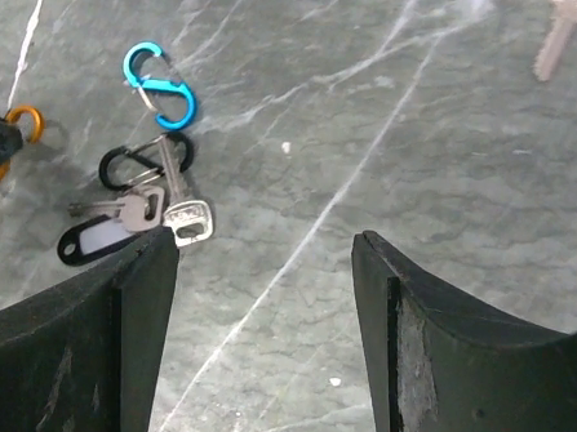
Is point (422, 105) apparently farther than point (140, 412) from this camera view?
Yes

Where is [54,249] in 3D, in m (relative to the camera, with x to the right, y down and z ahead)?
(-0.122, 0.017, 0.265)

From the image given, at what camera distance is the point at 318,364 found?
23.2 centimetres

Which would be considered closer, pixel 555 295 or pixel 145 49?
pixel 555 295

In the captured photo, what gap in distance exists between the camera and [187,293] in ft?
0.812

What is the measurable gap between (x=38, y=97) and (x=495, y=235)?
0.244 meters

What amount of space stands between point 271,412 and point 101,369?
0.160 m

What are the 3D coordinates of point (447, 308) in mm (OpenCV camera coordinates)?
(27, 15, 86)

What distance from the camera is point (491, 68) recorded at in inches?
8.68

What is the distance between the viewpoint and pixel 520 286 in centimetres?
21.5

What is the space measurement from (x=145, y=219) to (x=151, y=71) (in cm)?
7.7

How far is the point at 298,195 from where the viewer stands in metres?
0.237

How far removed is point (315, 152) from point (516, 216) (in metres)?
0.092

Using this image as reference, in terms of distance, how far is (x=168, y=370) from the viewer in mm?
248

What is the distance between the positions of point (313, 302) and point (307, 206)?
43 millimetres

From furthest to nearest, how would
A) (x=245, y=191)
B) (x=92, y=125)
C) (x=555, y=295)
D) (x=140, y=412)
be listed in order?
(x=92, y=125)
(x=245, y=191)
(x=555, y=295)
(x=140, y=412)

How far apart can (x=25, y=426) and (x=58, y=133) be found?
0.234 metres

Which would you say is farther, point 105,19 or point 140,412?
point 105,19

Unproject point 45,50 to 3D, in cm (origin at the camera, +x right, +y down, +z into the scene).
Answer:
(-13.5, -9.2, 27.3)

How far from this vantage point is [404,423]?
0.091 metres

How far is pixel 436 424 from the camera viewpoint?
73 millimetres

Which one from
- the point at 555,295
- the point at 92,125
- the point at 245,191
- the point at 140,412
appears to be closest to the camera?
the point at 140,412

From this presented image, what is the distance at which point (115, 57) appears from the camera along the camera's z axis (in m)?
0.263
